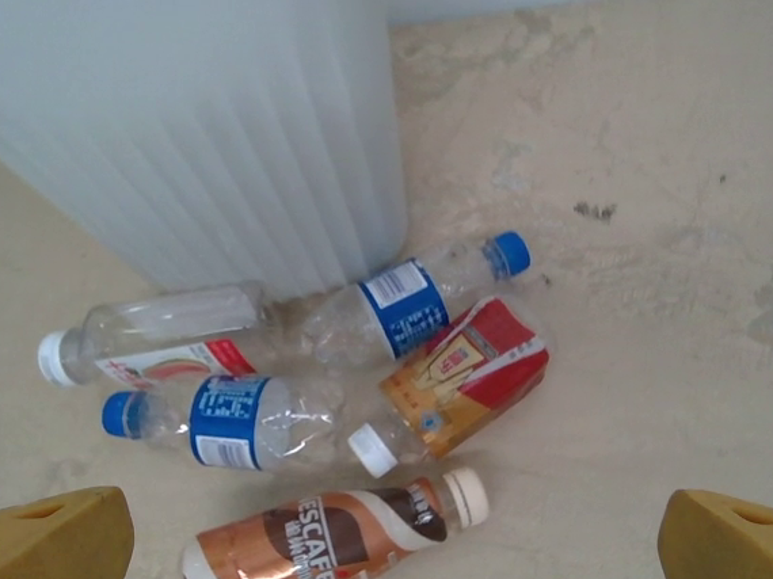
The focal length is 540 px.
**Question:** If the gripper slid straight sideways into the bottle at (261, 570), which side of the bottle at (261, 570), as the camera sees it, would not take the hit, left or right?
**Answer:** left

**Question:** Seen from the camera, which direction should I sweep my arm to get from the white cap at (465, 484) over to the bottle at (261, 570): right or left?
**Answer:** left

